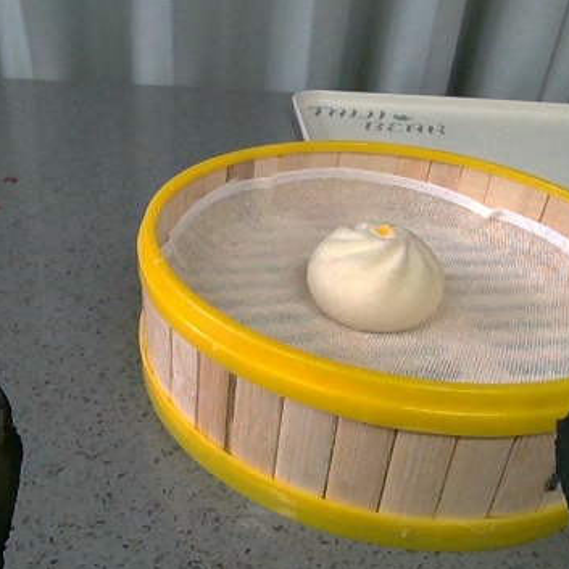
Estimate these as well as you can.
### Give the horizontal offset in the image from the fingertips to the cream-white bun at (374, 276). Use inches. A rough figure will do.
2 inches right.

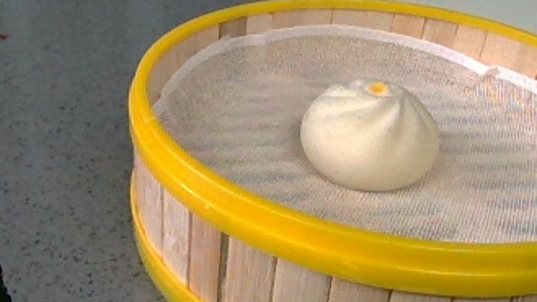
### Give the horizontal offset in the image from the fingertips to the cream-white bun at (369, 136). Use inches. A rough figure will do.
2 inches right.

